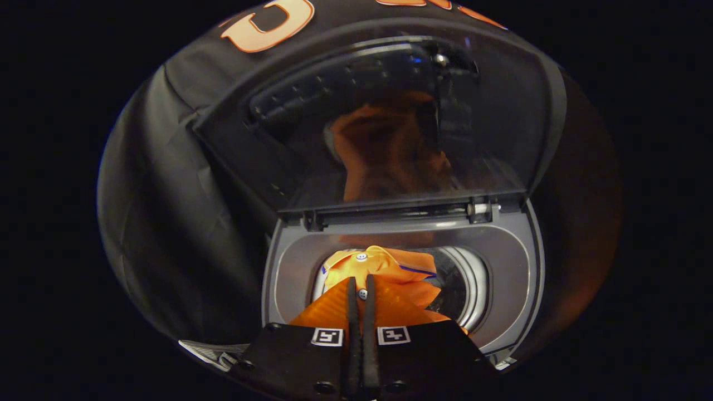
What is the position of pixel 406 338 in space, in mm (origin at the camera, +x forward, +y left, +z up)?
(60, -20, -68)

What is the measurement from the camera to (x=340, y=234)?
16.4 cm

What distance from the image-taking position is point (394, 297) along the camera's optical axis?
0.10 meters

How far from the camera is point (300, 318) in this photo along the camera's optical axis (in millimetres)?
80

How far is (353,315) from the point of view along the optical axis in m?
0.09

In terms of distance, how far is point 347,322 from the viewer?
8.1 centimetres

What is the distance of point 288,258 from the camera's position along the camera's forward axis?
167 millimetres

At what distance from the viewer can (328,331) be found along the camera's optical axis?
66 mm

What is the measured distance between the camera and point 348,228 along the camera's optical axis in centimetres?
16.5
